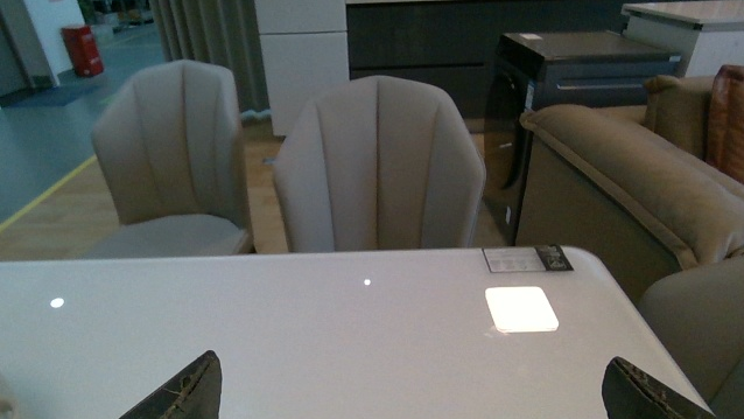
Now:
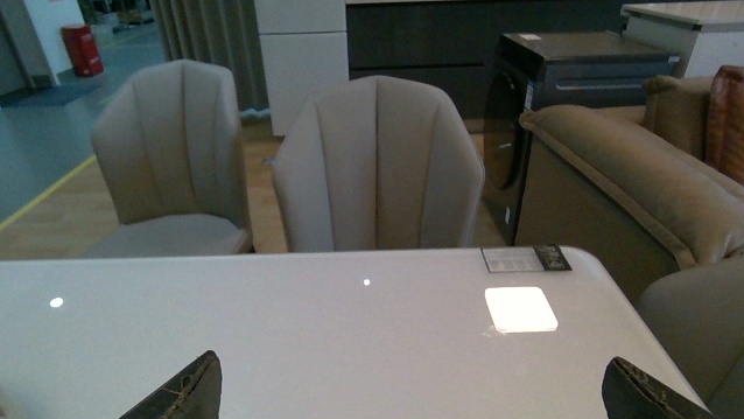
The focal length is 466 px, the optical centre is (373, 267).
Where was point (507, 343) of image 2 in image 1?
[509, 343]
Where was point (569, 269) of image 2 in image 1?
[571, 269]
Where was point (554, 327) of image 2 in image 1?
[555, 327]
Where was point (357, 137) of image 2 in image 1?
[358, 137]
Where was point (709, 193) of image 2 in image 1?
[710, 192]
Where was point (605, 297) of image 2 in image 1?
[607, 297]
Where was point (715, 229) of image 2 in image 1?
[716, 229]
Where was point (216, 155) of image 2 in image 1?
[216, 156]
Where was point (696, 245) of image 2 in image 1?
[698, 245]
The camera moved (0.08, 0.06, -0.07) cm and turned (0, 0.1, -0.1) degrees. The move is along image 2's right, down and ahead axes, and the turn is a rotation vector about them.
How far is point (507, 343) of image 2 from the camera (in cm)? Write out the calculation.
Same point in image 1: (509, 343)
Lens distortion: small
With the camera's turn undone = (509, 343) rotated by (0, -0.1, 0.1) degrees = (508, 343)
Shift in x = 508 - 507 = 1 px, too small to triangulate
Depth ≈ 62.9 cm
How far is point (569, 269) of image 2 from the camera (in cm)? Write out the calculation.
Same point in image 1: (571, 269)
Lens distortion: small
With the camera's turn undone = (571, 269) rotated by (0, -0.1, 0.1) degrees = (570, 269)
Shift in x = 570 - 569 = 1 px, too small to triangulate
Depth ≈ 77.5 cm
